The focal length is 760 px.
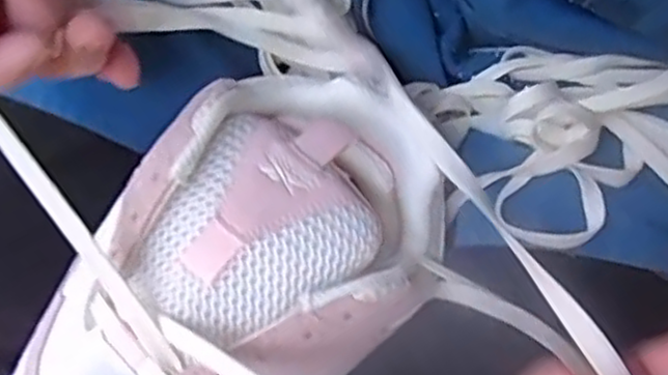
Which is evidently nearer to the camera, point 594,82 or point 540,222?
point 540,222

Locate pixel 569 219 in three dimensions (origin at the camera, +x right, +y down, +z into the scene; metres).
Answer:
(0.100, 0.013, 0.313)

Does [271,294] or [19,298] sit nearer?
[271,294]

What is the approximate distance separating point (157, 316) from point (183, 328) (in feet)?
0.054

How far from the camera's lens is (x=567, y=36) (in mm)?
352

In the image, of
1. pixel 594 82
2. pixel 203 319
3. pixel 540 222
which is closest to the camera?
pixel 203 319

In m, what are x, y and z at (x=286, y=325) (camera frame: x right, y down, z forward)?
(-0.017, 0.050, 0.275)

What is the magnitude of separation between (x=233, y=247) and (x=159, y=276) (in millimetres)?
29

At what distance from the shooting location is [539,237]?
1.030 feet

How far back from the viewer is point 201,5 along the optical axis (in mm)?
328

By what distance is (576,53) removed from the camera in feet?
1.181

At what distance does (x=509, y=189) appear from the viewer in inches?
12.76

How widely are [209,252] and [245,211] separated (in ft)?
0.065

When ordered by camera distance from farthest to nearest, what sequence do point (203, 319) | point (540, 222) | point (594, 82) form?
point (594, 82)
point (540, 222)
point (203, 319)

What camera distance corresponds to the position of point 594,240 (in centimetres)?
31.0

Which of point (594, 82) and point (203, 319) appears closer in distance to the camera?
point (203, 319)

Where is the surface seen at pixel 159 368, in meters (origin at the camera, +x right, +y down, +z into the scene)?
(-0.062, 0.065, 0.274)

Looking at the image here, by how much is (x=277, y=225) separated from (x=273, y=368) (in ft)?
0.172

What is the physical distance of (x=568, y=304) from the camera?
244 millimetres

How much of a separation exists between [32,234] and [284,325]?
0.170 m

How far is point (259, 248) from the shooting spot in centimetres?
28.0

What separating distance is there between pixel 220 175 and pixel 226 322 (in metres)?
0.055

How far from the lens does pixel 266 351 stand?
0.274 metres
